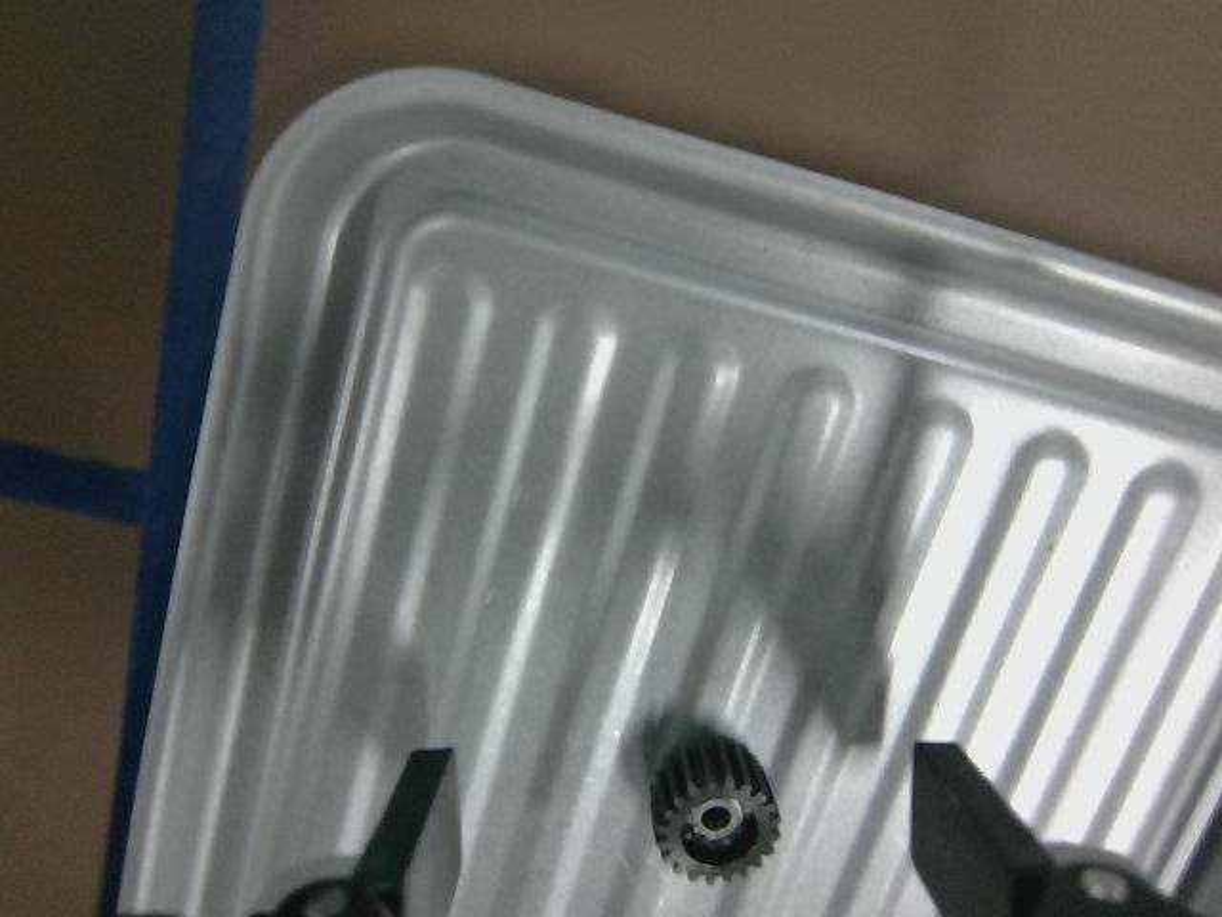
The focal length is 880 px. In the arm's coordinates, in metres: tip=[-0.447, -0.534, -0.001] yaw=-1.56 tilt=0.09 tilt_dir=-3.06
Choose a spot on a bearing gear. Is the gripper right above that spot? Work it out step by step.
Bearing gear: at (711, 793)
Spot straight below the gripper: (682, 784)
Error right in the image ≈ 0.004 m
Error up in the image ≈ 0.006 m
Image right, in the arm's axes = (cos(yaw), sin(yaw)) = (cos(-1.56), sin(-1.56)) = (0.011, -1.000)
Image up, in the arm's axes = (-sin(yaw), cos(yaw)) = (1.000, 0.011)
Move = error right × image right + error up × image up = 0.004 × (0.011, -1.000) + 0.006 × (1.000, 0.011) = (0.006, -0.004) m
Target = tip + move = (-0.447, -0.534) + (0.006, -0.004) = (-0.441, -0.538) m
Distance to move = √(0.006² + (-0.004)²) = 0.007 m
Lined up (within 0.02 m)? 0.007 < 0.02, so yes
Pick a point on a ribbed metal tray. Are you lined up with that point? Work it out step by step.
Ribbed metal tray: at (617, 428)
Spot straight below the gripper: (682, 784)
Error right in the image ≈ -0.010 m
Error up in the image ≈ 0.065 m
Image right, in the arm's axes = (cos(yaw), sin(yaw)) = (cos(-1.56), sin(-1.56)) = (0.011, -1.000)
Image up, in the arm's axes = (-sin(yaw), cos(yaw)) = (1.000, 0.011)
Move = error right × image right + error up × image up = -0.010 × (0.011, -1.000) + 0.065 × (1.000, 0.011) = (0.065, 0.011) m
Target = tip + move = (-0.447, -0.534) + (0.065, 0.011) = (-0.382, -0.523) m
Distance to move = √(0.065² + 0.011²) = 0.066 m
Lined up (within 0.02 m)? 0.066 ≥ 0.02, so no
